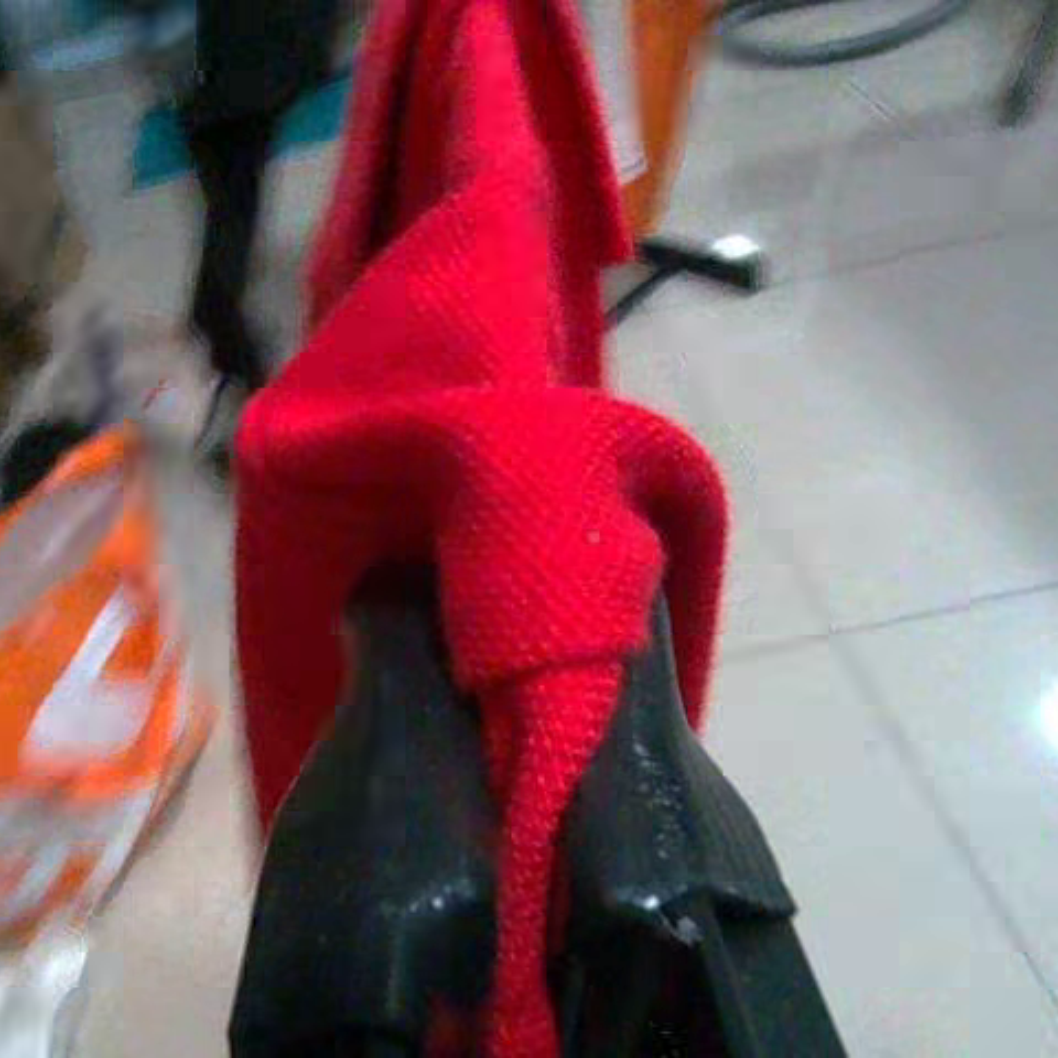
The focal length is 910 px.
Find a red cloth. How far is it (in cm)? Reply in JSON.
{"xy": [441, 428], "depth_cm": 7.4}
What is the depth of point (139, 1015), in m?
0.731
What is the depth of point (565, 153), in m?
0.126
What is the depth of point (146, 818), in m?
0.779
